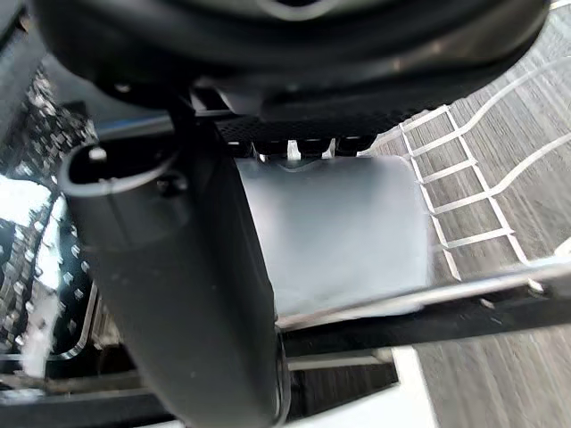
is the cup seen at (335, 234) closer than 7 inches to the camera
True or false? true
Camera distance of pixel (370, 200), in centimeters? It's about 13 centimeters away.
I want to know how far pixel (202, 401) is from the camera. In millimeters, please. 65 millimeters, roughly.
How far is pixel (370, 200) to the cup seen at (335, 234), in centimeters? approx 2 centimeters
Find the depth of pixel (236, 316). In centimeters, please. The camera is 6 centimeters from pixel (236, 316).
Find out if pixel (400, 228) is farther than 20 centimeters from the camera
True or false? false
